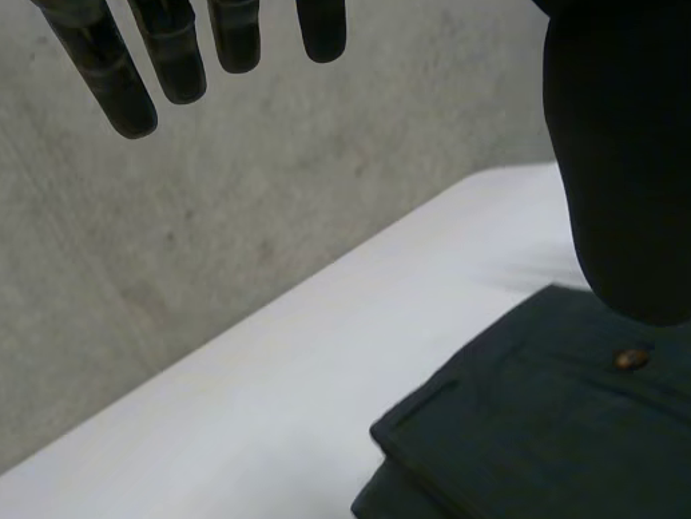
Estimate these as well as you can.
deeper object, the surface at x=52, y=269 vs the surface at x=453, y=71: The surface at x=453, y=71
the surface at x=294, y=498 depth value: 37.1 centimetres
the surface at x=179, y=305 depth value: 70.6 centimetres
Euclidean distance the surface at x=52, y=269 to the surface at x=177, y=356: 19.3 centimetres
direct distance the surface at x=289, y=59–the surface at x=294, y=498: 61.0 centimetres
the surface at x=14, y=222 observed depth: 59.4 centimetres
